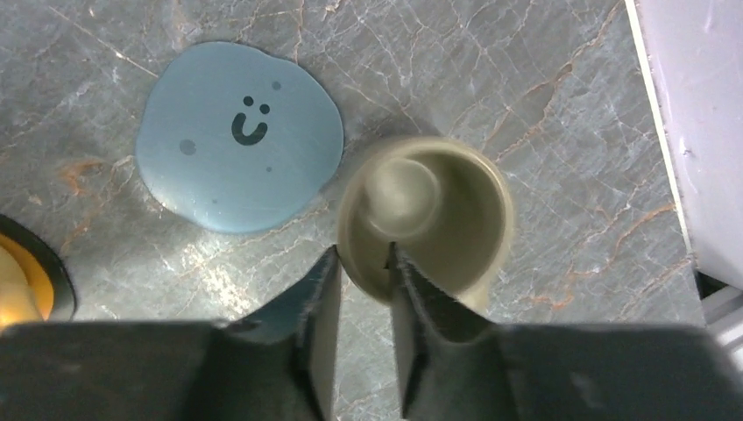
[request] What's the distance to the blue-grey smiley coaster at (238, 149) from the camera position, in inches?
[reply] Relative to the camera, the blue-grey smiley coaster at (238, 149) sits at a depth of 6.7 inches.
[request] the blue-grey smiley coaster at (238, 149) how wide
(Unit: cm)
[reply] A gripper closing on the blue-grey smiley coaster at (238, 149) needs an opening of about 8.3 centimetres.
